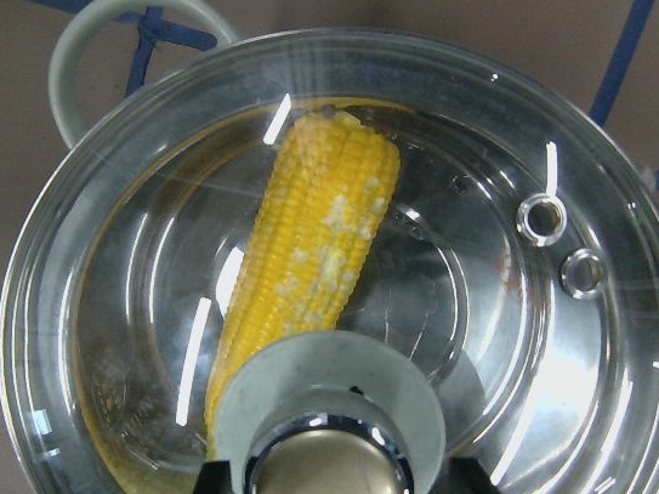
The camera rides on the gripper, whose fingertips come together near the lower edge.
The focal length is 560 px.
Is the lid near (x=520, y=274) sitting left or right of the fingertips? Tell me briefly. Right, as far as I can tell.
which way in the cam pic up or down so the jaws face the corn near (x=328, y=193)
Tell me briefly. Direction: up.
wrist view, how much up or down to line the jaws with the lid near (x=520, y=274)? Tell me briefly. Just 0.05 m up.
